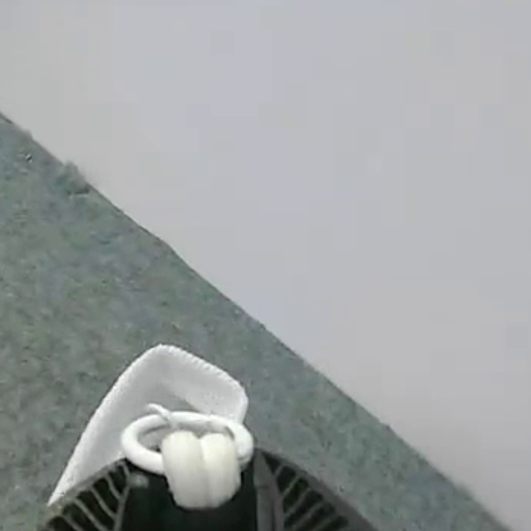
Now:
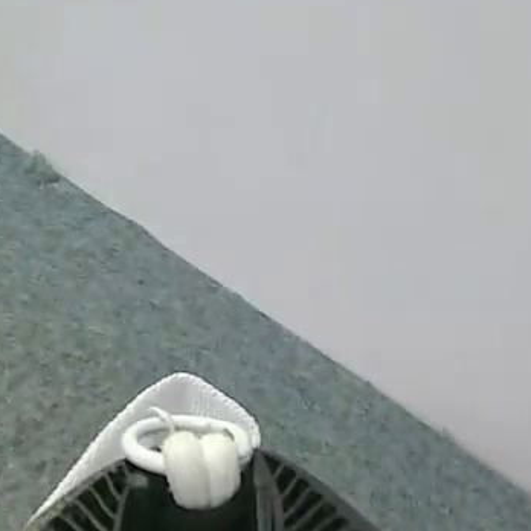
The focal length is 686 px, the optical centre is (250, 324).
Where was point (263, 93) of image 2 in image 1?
[306, 125]
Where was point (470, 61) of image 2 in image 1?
[525, 112]
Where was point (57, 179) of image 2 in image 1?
[87, 190]
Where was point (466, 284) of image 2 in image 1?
[499, 337]
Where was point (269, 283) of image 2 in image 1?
[294, 315]
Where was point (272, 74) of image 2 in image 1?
[317, 106]
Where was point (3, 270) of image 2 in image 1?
[26, 281]
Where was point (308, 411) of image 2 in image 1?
[325, 452]
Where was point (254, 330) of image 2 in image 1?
[274, 362]
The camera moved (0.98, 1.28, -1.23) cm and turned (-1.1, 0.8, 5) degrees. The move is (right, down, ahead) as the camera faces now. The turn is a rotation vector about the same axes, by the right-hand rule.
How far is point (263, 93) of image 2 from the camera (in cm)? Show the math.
Match in image 1: (306, 125)
Lens distortion: small
With the camera's turn undone = (306, 125) rotated by (1.1, -0.8, -5) degrees = (278, 107)
Disparity in x = 278 - 263 = 15 px
Pixels from centre = 278 - 250 = 28 px
Depth = (focal length * move right - pixels from centre * move ahead) / disparity = (686 * 0.98 - 28 * (-1.23)) / 15 = (672.28 - (-34.44)) / 15 = 706.72 / 15 = 47.1 cm
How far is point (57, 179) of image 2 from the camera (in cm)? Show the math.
Match in image 1: (87, 190)
Lens distortion: small
With the camera's turn undone = (87, 190) rotated by (1.1, -0.8, -5) degrees = (64, 191)
Disparity in y = 191 - 179 = 12 px
Pixels from centre = 191 - 324 = -133 px
Depth = (focal length * move down - pixels from centre * move ahead) / disparity = (686 * 1.28 - (-133) * (-1.23)) / 12 = (878.08 - 163.59) / 12 = 714.49 / 12 = 59.5 cm
